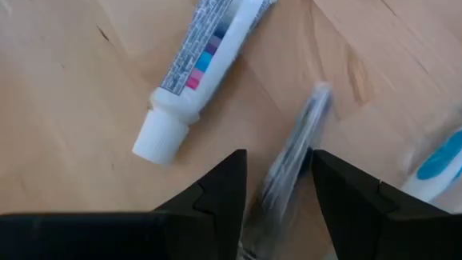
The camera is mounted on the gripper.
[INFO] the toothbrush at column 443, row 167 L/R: Right.
